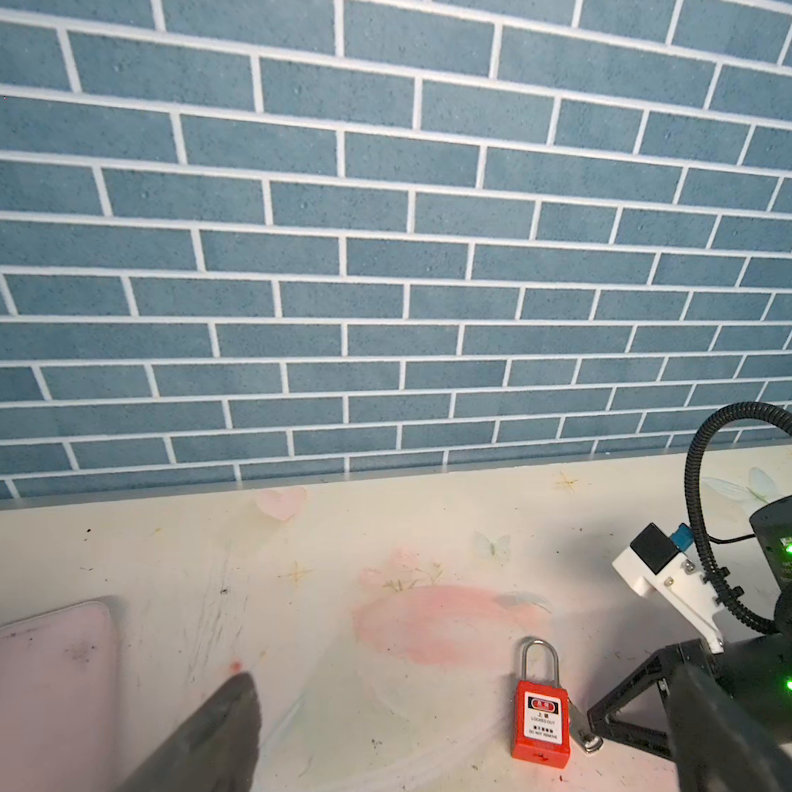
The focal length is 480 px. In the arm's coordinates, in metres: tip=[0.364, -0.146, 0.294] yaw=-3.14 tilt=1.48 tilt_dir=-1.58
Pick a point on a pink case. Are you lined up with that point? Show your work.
Pink case: at (31, 687)
Spot straight below the gripper: below the image
Offset right in the image ≈ -0.254 m
Offset up in the image ≈ 0.135 m
Image right, in the arm's axes = (cos(yaw), sin(yaw)) = (cos(-3.14), sin(-3.14)) = (-1.000, -0.002)
Image up, in the arm's axes = (-sin(yaw), cos(yaw)) = (0.002, -1.000)
Move = offset right · image right + offset up · image up = -0.254 · (-1.000, -0.002) + 0.135 · (0.002, -1.000) = (0.254, -0.134) m
Goal = tip + move = (0.364, -0.146) + (0.254, -0.134) = (0.618, -0.280) m
Length of the move = √(0.254² + (-0.134)²) = 0.287 m
Lined up (within 0.02 m)? 0.287 ≥ 0.02, so no
